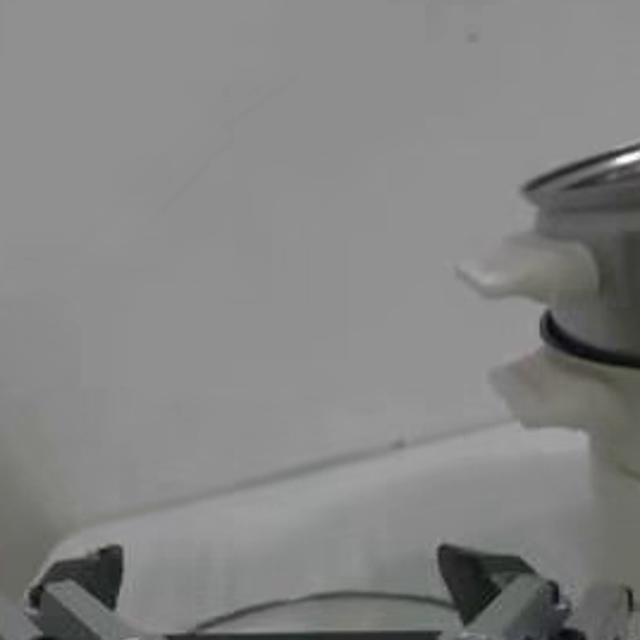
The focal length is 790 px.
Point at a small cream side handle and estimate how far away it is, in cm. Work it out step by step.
Pixel: (538, 268)
Endpoints: (479, 261), (598, 276)
Size in the image = sqrt((598 - 479)**2 + (276 - 261)**2) = 120 px
True size ~ 5.3 cm
Depth = focal length * true size / size in the image = 790 * 5.3 / 120 = 34.9 cm
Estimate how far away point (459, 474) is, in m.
0.620
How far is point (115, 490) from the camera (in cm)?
73.0
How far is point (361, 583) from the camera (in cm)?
49.9
